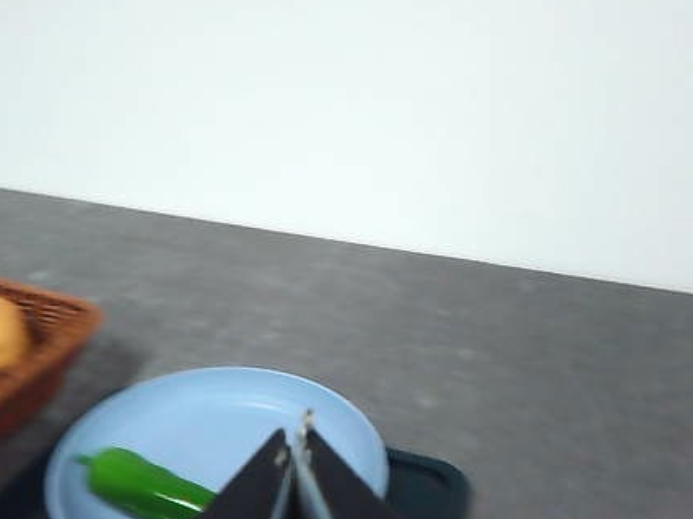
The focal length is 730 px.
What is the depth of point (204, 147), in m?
0.823
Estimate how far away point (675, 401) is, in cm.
55.2
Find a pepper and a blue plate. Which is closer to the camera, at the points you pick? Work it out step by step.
Pepper: at (139, 487), depth ≈ 41.7 cm
Blue plate: at (200, 422), depth ≈ 50.2 cm
Depths: 41.7 < 50.2
Closer to the camera: pepper
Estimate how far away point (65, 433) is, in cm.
50.8
